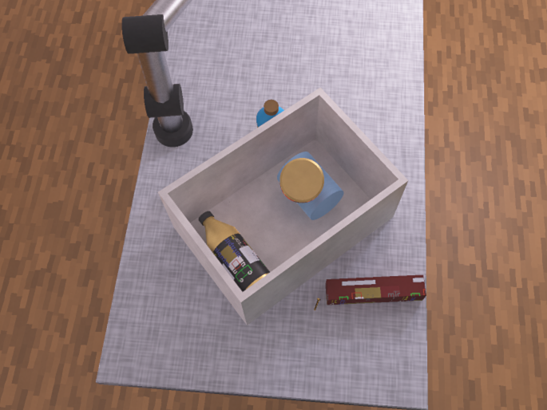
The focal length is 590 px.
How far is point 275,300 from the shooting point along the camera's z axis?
1.15 metres

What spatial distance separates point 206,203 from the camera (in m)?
1.22

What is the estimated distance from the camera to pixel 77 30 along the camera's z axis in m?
2.42

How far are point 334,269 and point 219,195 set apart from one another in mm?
280

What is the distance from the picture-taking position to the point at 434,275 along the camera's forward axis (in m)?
1.96

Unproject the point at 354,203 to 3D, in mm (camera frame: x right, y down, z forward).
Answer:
(173, -3, 1257)

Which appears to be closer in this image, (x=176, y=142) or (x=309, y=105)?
(x=309, y=105)

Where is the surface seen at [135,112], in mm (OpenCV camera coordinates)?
(-517, -345, 2252)

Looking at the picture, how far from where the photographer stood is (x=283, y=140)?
122.8 cm

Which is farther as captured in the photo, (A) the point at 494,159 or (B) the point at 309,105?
(A) the point at 494,159

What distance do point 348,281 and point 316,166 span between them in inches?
9.14

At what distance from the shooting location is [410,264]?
1202 mm

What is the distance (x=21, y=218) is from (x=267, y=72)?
1147 mm

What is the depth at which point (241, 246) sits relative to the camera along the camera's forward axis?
3.788ft

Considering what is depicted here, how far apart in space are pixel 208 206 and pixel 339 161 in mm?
297

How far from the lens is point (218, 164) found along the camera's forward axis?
1130mm

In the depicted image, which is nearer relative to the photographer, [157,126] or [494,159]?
[157,126]
